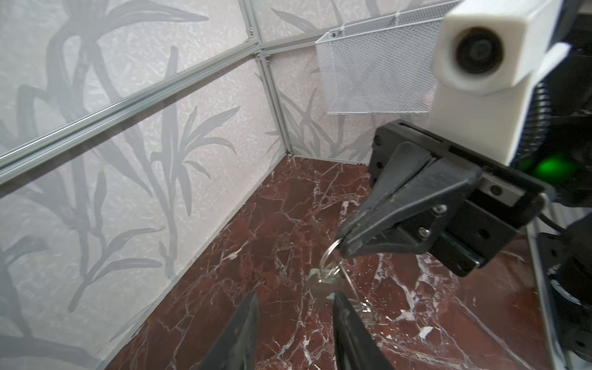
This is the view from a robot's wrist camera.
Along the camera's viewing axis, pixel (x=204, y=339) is 43.4 centimetres out.
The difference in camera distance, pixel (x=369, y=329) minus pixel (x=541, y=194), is 27.0 centimetres.
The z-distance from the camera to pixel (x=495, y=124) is 11.6 centimetres.
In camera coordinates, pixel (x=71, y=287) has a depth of 41.3 centimetres.
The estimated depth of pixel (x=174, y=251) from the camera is 57.8 centimetres.
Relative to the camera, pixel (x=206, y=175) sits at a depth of 63.2 centimetres.
